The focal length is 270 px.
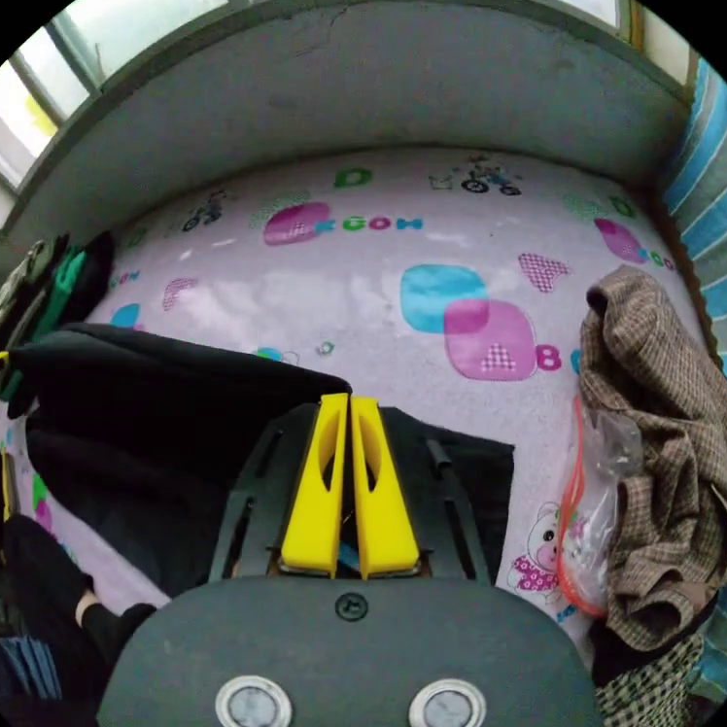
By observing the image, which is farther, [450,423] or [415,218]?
[415,218]

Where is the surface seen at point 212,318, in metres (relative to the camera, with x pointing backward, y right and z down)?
(-0.420, -0.256, -0.082)

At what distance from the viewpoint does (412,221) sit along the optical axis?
44.5 cm

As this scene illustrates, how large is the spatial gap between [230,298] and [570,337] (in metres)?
0.538

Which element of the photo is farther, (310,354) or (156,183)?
(156,183)

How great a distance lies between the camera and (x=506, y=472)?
10.78 inches

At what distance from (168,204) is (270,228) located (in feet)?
1.756

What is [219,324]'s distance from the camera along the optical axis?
41.3 centimetres

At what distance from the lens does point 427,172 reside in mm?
507

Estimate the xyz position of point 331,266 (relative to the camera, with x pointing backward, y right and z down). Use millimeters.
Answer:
(-422, -49, -156)

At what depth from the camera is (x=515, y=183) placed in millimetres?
474

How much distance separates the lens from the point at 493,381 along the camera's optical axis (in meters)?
0.320

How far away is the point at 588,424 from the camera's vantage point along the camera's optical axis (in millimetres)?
256

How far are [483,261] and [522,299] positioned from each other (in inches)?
3.36

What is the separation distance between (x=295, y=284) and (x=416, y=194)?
0.977 ft

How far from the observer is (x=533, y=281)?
372 millimetres

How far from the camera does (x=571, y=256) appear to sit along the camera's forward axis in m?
0.385

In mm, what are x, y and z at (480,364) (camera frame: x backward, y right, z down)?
(-331, 150, 0)

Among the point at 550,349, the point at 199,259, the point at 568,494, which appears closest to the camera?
the point at 568,494

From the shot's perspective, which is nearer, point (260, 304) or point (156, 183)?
point (260, 304)

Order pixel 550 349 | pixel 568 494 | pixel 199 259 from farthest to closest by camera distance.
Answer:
pixel 199 259
pixel 550 349
pixel 568 494

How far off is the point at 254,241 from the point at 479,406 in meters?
0.488

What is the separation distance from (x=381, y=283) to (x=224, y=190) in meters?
0.580
